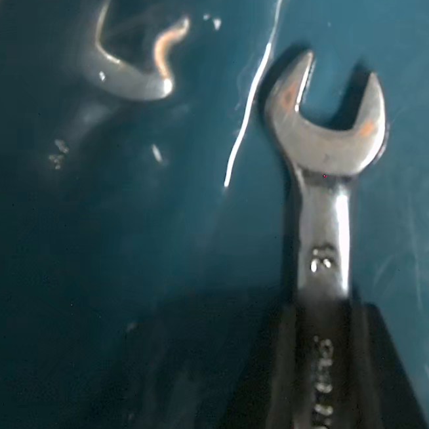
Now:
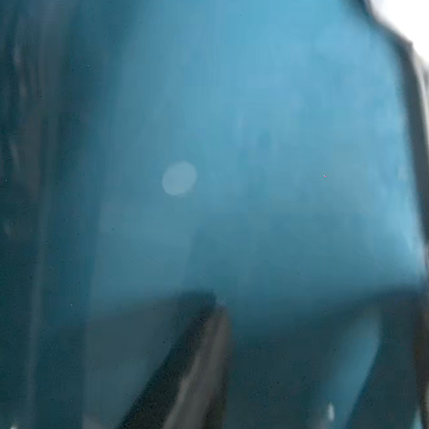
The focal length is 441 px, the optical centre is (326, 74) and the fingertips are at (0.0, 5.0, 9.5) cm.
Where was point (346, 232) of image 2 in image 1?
out of view
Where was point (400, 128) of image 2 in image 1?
out of view
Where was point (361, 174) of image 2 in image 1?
out of view
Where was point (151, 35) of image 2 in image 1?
[376, 10]
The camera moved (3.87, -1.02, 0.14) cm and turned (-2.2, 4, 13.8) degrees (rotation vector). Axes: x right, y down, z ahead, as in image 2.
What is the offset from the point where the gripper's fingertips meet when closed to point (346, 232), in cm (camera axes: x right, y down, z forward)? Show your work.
In image 1: out of view, so can't triangulate
Estimated depth ~ 9.6 cm
Right of the camera ~ 0.4 cm
Down from the camera ~ 3.2 cm
Offset = (right, down, depth) - fingertips = (0.4, 3.2, 9.6) - (0.0, 5.0, 9.5) = (0.4, -1.8, 0.1) cm
Is that point where the fingertips would close? maybe
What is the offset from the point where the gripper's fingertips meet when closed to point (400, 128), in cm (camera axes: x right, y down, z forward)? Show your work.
In image 1: out of view, so can't triangulate
Estimated depth ~ 9.8 cm
Right of the camera = (x - centre x) * depth / focal length = (400 - 326) * 9.8 / 441 = 1.6 cm
Down from the camera = (y - centre y) * depth / focal length = (128 - 74) * 9.8 / 441 = 1.2 cm
Offset = (right, down, depth) - fingertips = (1.6, 1.2, 9.8) - (0.0, 5.0, 9.5) = (1.6, -3.8, 0.3) cm
Is that point where the fingertips would close? no
